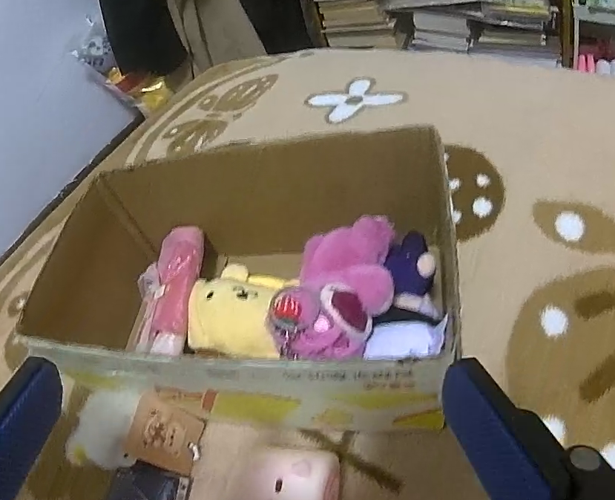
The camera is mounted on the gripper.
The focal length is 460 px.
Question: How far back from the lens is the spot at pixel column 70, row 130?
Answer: The depth is 117.5 centimetres.

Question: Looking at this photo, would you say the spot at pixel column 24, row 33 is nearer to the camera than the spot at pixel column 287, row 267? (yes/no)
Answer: No.

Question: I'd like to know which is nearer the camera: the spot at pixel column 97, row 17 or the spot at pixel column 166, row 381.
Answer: Closer: the spot at pixel column 166, row 381

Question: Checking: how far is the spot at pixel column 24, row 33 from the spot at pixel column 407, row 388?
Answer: It's about 126.6 centimetres.

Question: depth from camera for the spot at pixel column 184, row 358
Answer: Estimated at 19.2 centimetres.

